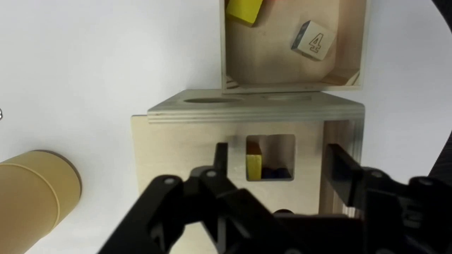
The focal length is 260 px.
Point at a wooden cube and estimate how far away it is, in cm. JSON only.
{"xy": [314, 40], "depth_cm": 26.7}
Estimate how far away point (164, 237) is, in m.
0.105
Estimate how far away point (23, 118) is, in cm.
31.1
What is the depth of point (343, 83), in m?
0.254
